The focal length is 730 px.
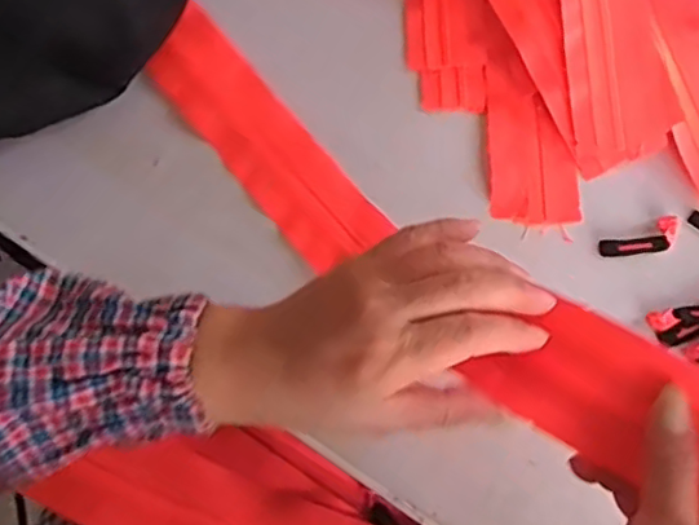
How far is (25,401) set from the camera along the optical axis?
0.344 metres

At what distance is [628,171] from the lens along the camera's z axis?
501 millimetres

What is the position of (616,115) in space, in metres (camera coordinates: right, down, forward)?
(0.194, -0.106, 0.496)

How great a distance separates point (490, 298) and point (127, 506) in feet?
0.934

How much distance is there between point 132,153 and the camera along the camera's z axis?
539mm

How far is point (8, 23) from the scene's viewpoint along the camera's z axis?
498 mm

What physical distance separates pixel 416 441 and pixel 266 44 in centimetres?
31.5

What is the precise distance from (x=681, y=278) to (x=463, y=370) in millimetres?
216

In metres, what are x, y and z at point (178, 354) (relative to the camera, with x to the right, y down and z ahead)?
(-0.074, 0.040, 0.346)

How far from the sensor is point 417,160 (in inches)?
20.62

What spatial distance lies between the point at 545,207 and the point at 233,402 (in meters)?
0.268

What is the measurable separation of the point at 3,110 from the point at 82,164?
6.1 centimetres

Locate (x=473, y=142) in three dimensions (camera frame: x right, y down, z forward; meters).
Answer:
(0.093, -0.089, 0.521)

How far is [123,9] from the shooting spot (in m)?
0.527

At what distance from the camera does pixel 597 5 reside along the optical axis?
486 mm

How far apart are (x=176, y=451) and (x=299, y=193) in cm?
18.6

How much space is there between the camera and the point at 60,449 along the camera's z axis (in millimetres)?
358

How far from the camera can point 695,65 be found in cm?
49.6
